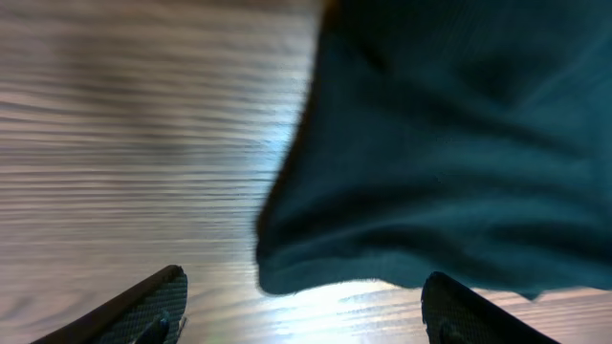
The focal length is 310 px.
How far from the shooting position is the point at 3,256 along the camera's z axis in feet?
0.46

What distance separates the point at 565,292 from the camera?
0.19 meters

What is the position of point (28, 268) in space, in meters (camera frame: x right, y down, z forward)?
(-0.133, 0.045, 0.147)

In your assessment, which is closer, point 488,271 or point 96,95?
point 96,95

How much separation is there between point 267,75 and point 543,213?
13.8cm

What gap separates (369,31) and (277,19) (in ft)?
0.09

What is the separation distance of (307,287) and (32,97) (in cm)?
13.7

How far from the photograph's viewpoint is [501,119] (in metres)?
0.11

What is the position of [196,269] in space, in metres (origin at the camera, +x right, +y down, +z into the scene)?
(-0.056, 0.048, 0.154)

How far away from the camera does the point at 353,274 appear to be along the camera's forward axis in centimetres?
15.8

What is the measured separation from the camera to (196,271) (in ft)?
0.51

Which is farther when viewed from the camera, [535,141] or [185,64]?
[535,141]

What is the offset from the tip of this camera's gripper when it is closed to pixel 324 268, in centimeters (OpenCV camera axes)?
(0.9, 1.4, 6.0)

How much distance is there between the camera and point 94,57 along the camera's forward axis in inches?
3.50

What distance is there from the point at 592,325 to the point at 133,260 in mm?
303

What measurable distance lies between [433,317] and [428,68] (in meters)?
0.07

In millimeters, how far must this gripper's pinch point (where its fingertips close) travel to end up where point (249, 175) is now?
46

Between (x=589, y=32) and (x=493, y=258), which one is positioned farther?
(x=493, y=258)

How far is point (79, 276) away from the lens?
15.3 centimetres

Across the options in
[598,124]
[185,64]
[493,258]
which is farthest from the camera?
[493,258]

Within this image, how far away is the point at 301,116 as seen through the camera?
0.10 m

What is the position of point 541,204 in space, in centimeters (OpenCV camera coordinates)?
(10.4, 1.4, 13.7)

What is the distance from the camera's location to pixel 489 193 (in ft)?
0.43

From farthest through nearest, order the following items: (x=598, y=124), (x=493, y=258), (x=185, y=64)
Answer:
(x=493, y=258), (x=598, y=124), (x=185, y=64)

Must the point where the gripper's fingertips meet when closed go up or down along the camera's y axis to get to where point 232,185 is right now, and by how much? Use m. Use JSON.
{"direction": "up", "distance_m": 0.029}

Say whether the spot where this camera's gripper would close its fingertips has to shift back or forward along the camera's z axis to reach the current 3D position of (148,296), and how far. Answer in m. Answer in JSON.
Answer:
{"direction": "back", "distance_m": 0.022}

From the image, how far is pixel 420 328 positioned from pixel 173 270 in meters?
0.18
